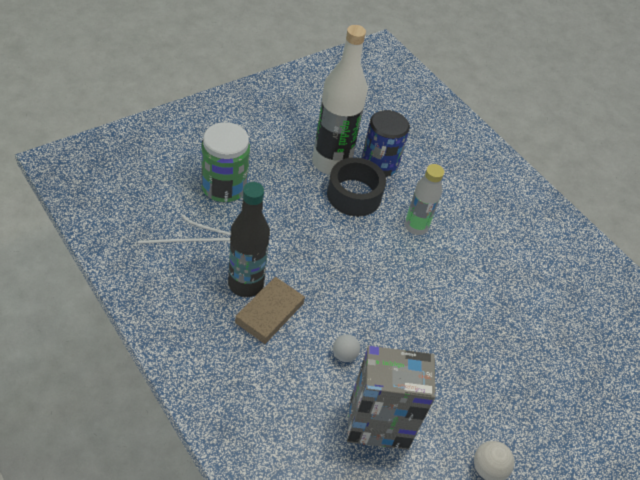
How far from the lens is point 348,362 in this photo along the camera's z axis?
121.7 centimetres

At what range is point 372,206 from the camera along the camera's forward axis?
1.397m

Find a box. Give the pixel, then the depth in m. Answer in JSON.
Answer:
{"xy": [391, 397], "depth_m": 1.017}

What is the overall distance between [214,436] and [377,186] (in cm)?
53.3

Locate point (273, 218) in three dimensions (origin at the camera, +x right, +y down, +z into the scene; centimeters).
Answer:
(-8.3, -3.8, 137.9)

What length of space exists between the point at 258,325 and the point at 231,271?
0.097 meters

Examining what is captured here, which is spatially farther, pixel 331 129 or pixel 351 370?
pixel 331 129

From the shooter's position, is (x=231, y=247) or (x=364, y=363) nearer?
(x=364, y=363)

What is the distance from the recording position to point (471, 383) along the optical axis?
1220 millimetres

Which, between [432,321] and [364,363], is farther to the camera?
[432,321]

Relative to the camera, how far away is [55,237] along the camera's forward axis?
239.9cm

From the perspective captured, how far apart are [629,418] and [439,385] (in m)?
0.303

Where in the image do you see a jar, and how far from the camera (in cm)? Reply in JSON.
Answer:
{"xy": [224, 161], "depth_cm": 130.3}

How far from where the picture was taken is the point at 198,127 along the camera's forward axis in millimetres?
1497

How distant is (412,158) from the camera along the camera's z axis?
4.974 feet

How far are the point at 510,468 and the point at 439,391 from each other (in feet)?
0.539

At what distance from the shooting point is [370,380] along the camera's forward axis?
1.011 m

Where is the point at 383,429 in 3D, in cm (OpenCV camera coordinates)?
(8.9, 26.6, 109.2)

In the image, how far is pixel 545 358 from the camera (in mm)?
1266
